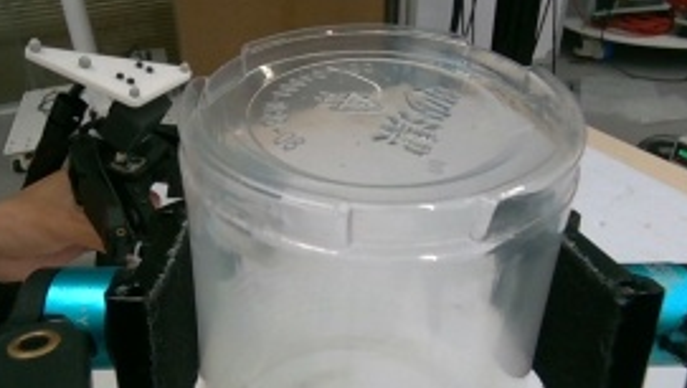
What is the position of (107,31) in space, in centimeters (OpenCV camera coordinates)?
(-93.3, -64.2, 212.5)

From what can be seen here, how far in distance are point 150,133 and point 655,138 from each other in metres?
2.122

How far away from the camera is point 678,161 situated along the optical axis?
174.3 cm

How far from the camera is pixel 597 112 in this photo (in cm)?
228.7

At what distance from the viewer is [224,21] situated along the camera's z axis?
1851 millimetres

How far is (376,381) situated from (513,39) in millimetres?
1506

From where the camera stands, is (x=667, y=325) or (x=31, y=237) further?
(x=31, y=237)

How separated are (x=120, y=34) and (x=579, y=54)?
2.189m

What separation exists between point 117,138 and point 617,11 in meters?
3.028

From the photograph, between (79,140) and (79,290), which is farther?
(79,140)

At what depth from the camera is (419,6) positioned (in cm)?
206.2

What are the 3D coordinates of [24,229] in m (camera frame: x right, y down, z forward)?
(-0.208, 0.023, 0.342)

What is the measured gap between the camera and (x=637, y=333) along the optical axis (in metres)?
0.073

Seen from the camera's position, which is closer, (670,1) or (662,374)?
(662,374)

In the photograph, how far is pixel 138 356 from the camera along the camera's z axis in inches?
2.72

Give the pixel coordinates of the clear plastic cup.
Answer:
(376, 275)

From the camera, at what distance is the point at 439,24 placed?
7.002 feet

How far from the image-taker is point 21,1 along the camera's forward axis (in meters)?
1.994
